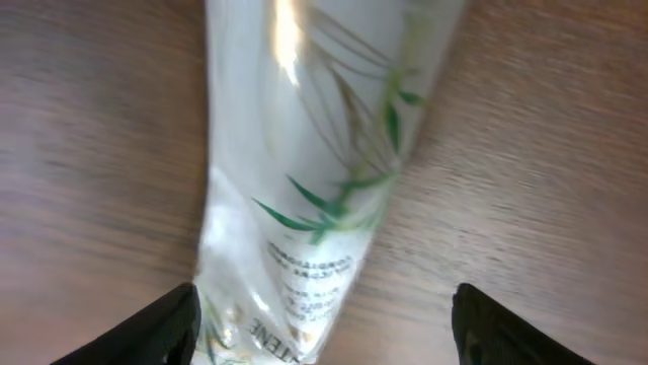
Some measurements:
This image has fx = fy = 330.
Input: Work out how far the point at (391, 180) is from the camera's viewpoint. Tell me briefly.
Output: The z-distance from the camera to the point at (391, 180) is 115 millimetres.
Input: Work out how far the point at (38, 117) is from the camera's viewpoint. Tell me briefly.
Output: The z-distance from the camera to the point at (38, 117) is 118 millimetres.
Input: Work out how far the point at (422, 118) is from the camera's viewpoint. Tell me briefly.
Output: The z-distance from the camera to the point at (422, 118) is 105 millimetres.
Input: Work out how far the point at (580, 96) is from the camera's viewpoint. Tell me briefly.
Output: The z-distance from the camera to the point at (580, 96) is 97 millimetres.
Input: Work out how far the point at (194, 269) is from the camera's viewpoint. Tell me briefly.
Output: The z-distance from the camera to the point at (194, 269) is 150 millimetres.
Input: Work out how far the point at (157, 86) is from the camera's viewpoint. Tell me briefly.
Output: The z-distance from the camera to the point at (157, 86) is 108 millimetres.
